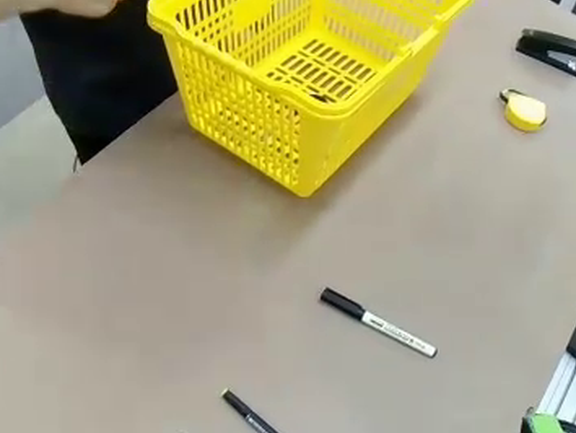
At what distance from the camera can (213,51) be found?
0.562 metres

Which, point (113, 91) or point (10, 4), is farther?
point (113, 91)

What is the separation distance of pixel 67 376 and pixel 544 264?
0.568 m

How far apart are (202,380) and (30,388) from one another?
0.178 metres

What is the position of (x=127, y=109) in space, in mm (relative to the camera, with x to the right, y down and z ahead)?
(-239, -162, 849)

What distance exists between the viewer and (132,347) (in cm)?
57.2

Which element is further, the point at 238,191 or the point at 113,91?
the point at 113,91

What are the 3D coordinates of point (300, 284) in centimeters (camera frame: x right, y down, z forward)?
(1.3, 7.3, 63.3)

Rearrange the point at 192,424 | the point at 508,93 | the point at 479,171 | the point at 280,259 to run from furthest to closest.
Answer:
the point at 508,93
the point at 479,171
the point at 280,259
the point at 192,424

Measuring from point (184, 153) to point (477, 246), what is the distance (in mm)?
377

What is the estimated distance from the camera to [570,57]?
0.923m

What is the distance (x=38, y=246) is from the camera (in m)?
0.626

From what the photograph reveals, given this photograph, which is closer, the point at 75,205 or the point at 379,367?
the point at 379,367

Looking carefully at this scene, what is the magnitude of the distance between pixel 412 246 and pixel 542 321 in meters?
0.180

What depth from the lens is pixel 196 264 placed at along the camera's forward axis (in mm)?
634

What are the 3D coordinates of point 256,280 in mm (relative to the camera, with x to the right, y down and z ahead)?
(-35, 69, 631)

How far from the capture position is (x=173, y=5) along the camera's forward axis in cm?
61.3

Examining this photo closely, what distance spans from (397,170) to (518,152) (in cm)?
19.5

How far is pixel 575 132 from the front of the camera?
2.734 feet

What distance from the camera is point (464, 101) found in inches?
32.89

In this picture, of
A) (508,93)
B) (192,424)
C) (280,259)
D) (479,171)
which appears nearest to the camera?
(192,424)

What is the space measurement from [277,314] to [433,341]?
17.1 centimetres

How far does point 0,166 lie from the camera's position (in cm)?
178.0
